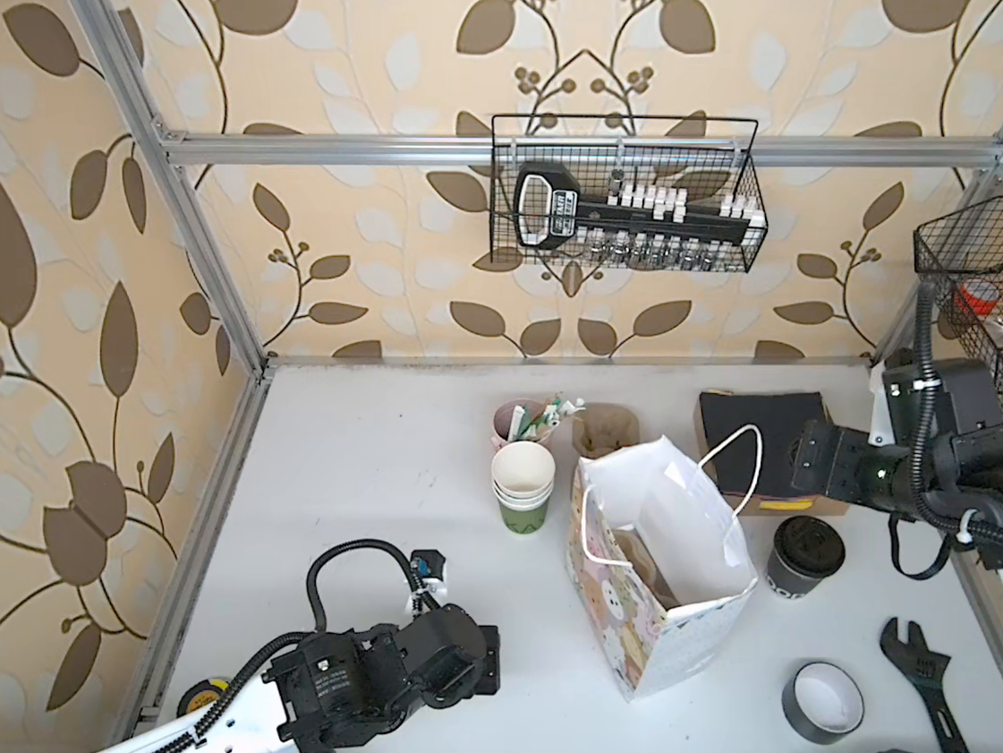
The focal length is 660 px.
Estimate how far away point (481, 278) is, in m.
1.11
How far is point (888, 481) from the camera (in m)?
0.54
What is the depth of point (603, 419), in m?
1.09
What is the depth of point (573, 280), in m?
1.12
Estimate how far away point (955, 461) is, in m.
0.46
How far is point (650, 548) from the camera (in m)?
0.92
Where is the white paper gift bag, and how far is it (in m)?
(661, 574), 0.900 m
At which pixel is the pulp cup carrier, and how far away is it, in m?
(637, 554), 0.918 m
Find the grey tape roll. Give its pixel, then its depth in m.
(807, 731), 0.823 m
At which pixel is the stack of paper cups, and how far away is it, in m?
(522, 476), 0.967 m
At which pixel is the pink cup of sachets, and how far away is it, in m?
(514, 419), 0.900 m
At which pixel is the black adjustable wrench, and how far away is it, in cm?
(926, 667), 85.7 cm
